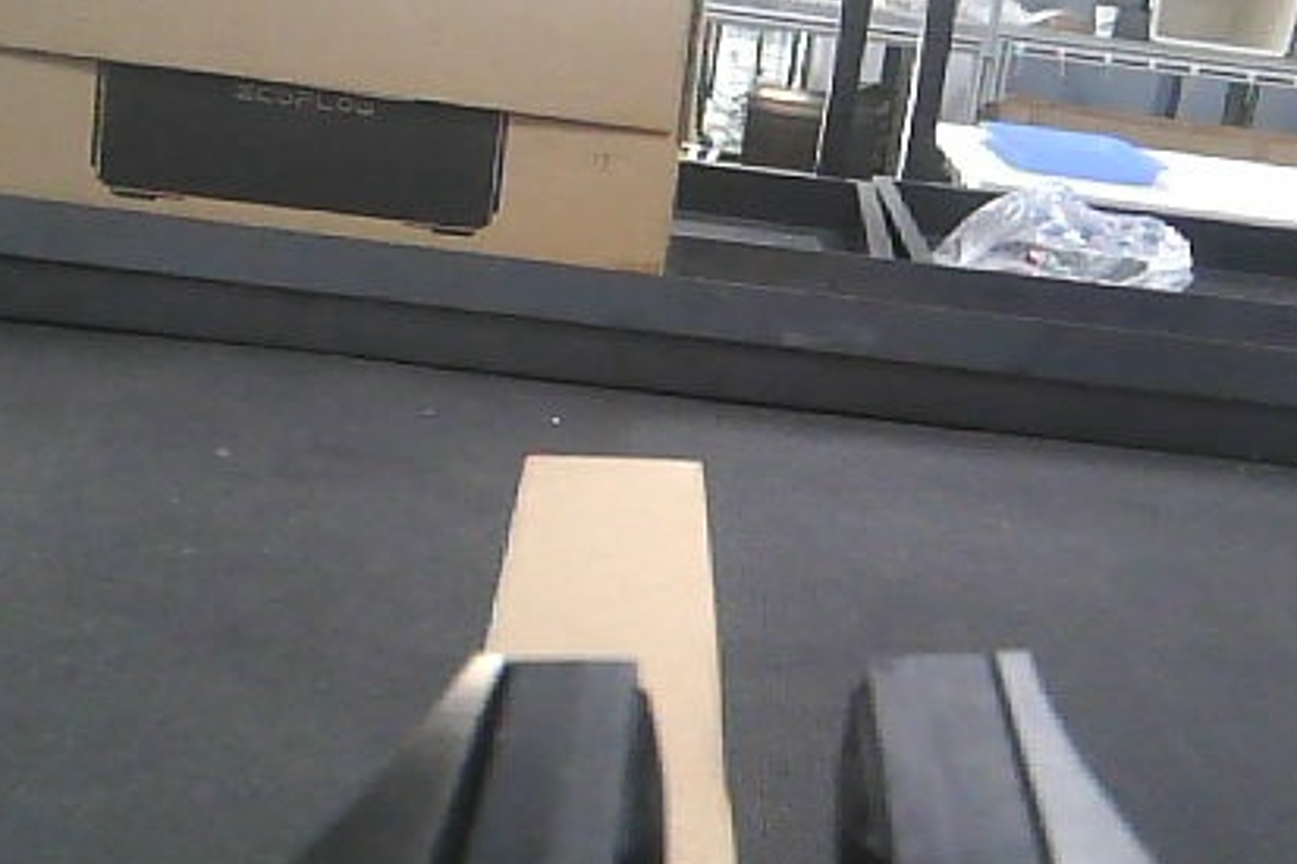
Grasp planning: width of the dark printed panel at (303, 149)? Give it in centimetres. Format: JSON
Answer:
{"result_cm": 7.4}
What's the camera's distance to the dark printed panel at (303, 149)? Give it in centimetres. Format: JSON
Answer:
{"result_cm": 97.8}
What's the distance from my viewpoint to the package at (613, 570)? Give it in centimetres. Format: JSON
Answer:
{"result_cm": 38.0}
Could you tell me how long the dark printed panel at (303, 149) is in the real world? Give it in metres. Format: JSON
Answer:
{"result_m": 0.249}
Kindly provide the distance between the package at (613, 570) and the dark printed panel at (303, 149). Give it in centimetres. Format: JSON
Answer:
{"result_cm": 66.7}
